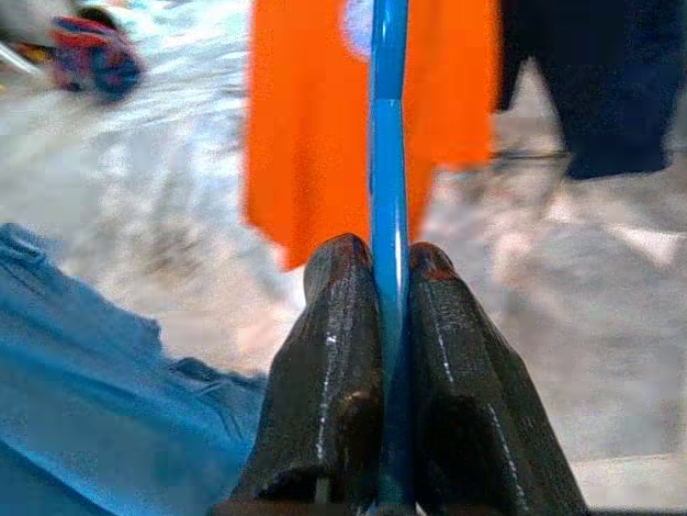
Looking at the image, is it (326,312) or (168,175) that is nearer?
(326,312)

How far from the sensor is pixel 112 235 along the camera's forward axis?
101.1 cm

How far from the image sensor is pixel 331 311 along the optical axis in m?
0.07

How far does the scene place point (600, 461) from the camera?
2.062 feet

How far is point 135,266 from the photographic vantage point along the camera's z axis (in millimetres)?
942

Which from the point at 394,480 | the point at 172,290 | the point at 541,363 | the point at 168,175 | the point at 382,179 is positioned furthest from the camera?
the point at 168,175

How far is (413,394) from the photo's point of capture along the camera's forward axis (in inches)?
2.61

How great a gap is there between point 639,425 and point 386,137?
758 mm

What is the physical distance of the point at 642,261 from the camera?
837mm

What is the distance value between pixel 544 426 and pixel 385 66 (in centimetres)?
8.2

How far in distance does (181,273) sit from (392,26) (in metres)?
0.89

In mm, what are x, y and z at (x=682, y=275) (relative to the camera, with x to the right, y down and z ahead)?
(626, 31, 815)

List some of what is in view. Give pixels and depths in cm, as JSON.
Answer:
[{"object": "blue bar", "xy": [387, 159], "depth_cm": 9.5}]

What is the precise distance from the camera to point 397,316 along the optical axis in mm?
75

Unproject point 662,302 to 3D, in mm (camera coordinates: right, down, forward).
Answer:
(571, 80, 789)

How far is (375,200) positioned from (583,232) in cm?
92.9

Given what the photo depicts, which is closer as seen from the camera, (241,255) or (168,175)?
(241,255)

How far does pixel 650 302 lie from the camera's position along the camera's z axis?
791 mm
